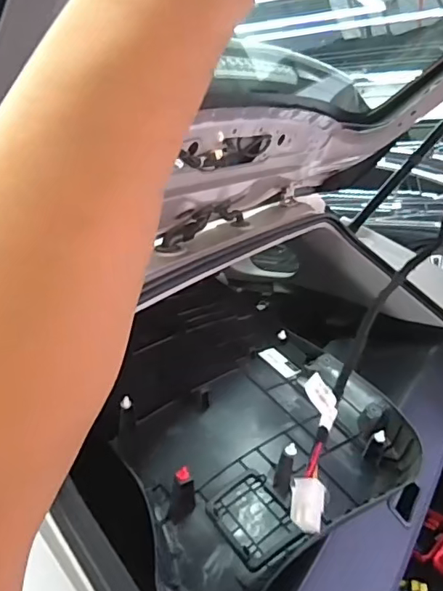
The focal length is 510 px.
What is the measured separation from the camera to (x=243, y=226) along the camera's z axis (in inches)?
43.92

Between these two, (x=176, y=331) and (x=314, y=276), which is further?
(x=314, y=276)

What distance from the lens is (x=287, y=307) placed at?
5.334 feet

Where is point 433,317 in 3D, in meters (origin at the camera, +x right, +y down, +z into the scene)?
(0.583, 0.059, 1.370)

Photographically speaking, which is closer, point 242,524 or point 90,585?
point 90,585

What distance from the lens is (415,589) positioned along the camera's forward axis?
123.1 centimetres

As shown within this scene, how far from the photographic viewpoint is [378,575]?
0.834 meters

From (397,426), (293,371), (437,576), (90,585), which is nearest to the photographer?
(90,585)

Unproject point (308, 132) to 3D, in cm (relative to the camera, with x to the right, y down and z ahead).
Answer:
(19.8, -37.1, 112.0)

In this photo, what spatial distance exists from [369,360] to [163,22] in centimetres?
151.9

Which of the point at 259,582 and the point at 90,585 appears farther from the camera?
the point at 259,582

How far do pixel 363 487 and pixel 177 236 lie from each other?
55.1 centimetres

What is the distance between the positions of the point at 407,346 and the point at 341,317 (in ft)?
0.691

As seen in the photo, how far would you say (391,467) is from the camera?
97.0cm

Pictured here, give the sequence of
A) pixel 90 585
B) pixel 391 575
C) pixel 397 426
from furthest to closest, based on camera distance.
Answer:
pixel 397 426
pixel 391 575
pixel 90 585

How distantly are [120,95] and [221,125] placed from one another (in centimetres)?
71.0

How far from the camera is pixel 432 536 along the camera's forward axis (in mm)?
1336

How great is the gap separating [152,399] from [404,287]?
0.801m

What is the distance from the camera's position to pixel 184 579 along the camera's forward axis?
753 millimetres

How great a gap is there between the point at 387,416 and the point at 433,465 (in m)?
0.163

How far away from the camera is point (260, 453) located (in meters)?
0.886

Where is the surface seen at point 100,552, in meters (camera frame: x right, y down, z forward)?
(-0.128, 0.273, 0.577)

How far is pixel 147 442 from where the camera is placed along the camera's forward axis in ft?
2.968
